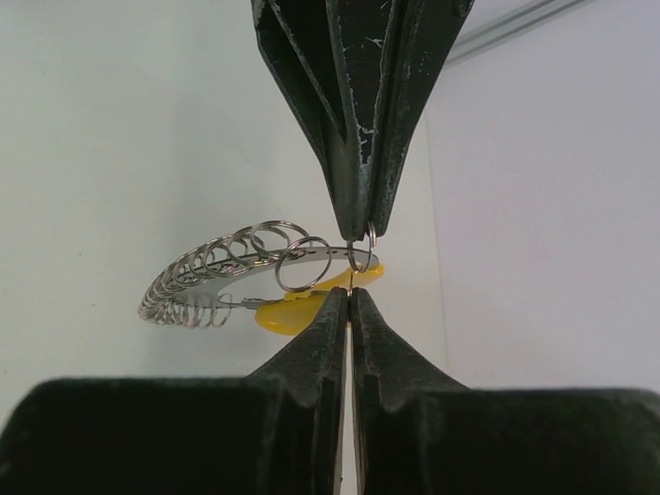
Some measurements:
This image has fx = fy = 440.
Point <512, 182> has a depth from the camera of 71.8 centimetres.
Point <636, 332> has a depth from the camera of 56.0 centimetres.
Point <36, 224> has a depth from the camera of 30.6 centimetres.
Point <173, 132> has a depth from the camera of 40.5 centimetres.
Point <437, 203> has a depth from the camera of 80.3 centimetres.
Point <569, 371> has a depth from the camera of 60.3 centimetres.
